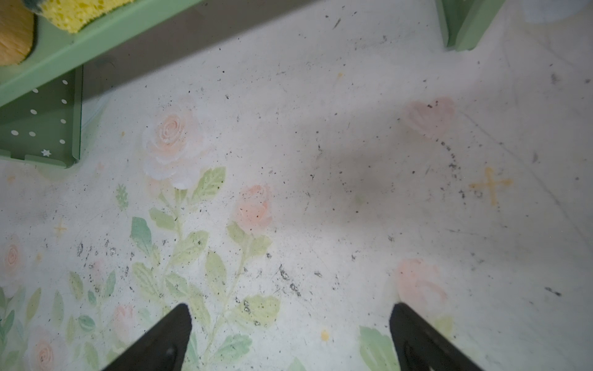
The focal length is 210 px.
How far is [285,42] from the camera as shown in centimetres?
22.2

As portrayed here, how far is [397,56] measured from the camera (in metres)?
0.184

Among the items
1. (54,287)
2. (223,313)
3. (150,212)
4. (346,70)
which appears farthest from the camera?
(54,287)

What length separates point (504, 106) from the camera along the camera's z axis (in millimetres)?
157

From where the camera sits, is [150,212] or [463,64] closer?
[463,64]

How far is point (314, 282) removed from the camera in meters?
0.191

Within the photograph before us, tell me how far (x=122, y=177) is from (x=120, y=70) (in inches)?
5.92

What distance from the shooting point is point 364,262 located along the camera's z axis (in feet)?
0.587

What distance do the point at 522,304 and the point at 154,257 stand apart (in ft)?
1.135

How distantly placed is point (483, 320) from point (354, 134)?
6.45 inches

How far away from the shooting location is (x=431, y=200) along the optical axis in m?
0.167

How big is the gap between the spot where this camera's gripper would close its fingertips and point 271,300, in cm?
11.8

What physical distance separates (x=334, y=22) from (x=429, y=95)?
0.115 meters

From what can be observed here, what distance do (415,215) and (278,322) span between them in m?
0.153

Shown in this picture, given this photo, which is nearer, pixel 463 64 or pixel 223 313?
pixel 463 64

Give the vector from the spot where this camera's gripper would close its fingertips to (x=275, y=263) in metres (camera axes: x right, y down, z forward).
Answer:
(-0.014, 0.011, 0.110)

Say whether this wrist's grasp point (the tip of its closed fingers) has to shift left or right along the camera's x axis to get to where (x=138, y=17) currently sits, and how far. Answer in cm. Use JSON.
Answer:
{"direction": "left", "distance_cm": 7.9}

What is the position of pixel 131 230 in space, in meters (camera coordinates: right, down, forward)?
(-0.208, 0.041, 0.271)

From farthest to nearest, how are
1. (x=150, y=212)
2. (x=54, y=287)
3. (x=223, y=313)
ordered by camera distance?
(x=54, y=287), (x=150, y=212), (x=223, y=313)

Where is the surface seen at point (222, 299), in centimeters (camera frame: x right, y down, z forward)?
(-7.2, 10.2, 22.0)

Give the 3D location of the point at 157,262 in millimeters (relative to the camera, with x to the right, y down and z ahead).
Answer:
(-161, 75, 252)

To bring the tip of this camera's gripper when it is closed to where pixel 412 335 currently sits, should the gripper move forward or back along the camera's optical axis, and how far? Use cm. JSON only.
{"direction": "back", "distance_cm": 1.8}

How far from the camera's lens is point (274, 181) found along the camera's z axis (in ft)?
0.696

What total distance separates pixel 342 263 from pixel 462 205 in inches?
4.05

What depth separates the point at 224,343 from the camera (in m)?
0.215

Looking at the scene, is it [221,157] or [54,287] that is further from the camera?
[54,287]

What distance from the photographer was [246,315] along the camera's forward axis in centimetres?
21.0
